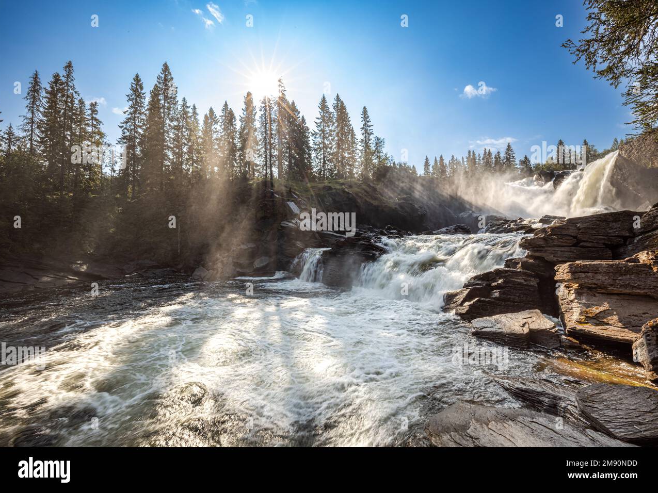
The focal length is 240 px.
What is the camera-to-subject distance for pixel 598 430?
161 inches

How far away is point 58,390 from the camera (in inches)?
222

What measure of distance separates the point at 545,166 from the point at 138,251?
108161 mm

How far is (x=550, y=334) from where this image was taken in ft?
25.8

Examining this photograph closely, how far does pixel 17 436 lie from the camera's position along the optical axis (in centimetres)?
431

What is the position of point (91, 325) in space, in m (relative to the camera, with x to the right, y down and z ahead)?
(-10.08, 3.33, 10.33)

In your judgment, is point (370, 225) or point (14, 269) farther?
point (370, 225)

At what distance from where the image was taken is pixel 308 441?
14.1 feet

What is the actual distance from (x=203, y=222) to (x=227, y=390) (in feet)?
106

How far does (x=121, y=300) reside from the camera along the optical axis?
49.2 ft

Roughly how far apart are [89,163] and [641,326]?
48.8m

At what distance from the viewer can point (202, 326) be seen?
1046cm

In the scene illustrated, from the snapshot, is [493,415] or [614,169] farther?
[614,169]

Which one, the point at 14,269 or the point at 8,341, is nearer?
the point at 8,341

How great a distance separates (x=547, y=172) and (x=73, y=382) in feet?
229

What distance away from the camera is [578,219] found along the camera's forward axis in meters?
10.9

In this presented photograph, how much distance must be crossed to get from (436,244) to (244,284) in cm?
1692

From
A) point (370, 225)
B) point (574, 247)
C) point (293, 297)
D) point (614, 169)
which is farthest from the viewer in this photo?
point (370, 225)

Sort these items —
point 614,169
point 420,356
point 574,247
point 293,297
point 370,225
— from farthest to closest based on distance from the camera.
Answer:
point 370,225 > point 614,169 > point 293,297 > point 574,247 > point 420,356

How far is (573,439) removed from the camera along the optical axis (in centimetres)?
378

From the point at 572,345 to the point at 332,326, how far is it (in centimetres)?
800

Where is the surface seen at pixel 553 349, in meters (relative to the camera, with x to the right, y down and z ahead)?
(6.85, 3.12, 7.47)

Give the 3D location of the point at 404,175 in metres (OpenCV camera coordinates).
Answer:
(19.75, -18.56, 63.43)
